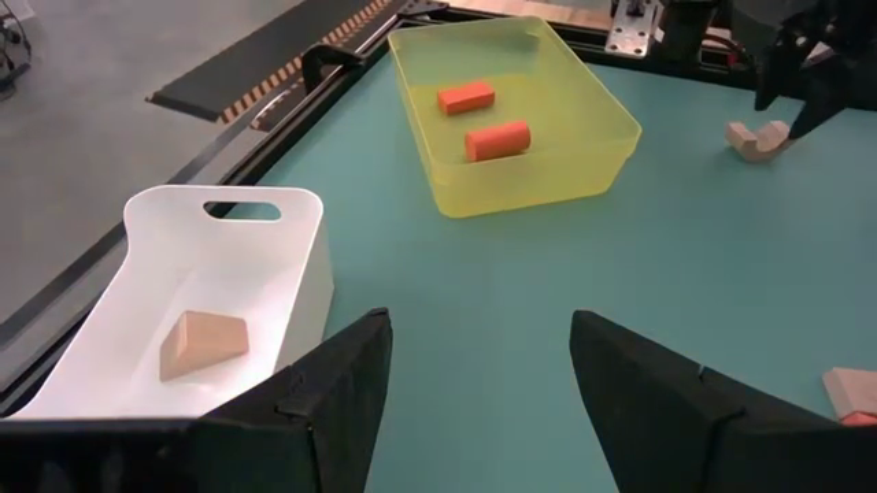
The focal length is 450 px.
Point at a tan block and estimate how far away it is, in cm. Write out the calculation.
Location: (202, 341)
Edge pixels: (189, 311), (208, 367)
Apparent size = √((208 - 189)² + (367 - 311)²) = 59 px
Physical size ≈ 4.1 cm
Distance from the camera = focal length × physical size / apparent size = 450 × 4.1 / 59 = 31.3 cm
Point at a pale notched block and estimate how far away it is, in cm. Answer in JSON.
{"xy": [758, 137], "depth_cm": 44.6}
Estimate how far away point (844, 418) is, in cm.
27.6
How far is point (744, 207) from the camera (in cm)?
40.3
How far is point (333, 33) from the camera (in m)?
2.596
